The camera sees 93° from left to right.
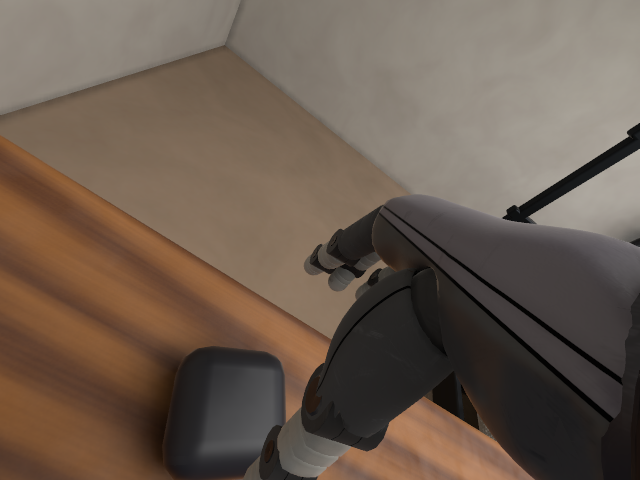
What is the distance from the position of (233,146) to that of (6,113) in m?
0.90

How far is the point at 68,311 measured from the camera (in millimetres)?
234

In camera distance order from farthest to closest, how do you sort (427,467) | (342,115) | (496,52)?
(342,115) > (496,52) > (427,467)

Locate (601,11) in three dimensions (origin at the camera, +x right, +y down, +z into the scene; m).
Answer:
(1.618, -1.314, 1.755)

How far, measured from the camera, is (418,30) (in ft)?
6.60

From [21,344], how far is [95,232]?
0.10m

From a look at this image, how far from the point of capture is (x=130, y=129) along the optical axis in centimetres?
138.3

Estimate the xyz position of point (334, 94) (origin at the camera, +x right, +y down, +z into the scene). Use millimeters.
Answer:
(113, -1138, 2386)

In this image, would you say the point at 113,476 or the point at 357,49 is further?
the point at 357,49

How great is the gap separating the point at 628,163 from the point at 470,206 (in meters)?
1.05

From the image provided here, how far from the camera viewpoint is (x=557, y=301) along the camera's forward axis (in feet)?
0.16

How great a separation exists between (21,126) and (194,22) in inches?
46.04

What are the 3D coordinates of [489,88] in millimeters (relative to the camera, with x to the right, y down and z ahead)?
(1176, -1051, 2117)

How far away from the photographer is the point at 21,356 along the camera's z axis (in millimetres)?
206

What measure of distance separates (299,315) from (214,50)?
6.689ft

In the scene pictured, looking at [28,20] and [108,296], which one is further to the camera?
[28,20]

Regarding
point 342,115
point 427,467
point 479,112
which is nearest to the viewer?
point 427,467

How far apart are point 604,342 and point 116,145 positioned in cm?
159.8

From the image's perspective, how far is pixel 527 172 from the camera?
240.5 cm

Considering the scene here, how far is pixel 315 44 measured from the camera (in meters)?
2.20

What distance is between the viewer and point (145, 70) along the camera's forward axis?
5.473 feet

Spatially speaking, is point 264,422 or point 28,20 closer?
point 264,422

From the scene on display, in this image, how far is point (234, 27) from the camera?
7.417ft
